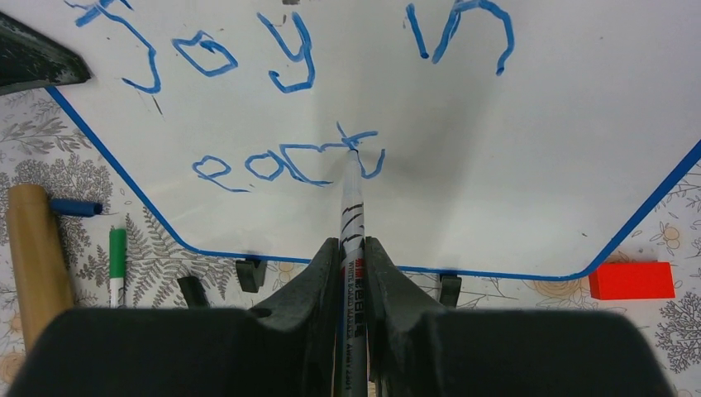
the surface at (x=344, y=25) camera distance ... 13 centimeters
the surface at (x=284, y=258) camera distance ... 27 centimeters
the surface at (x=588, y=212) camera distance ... 19 centimeters
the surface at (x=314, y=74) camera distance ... 14 centimeters
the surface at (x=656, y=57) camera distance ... 13 centimeters
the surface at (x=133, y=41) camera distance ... 14 centimeters
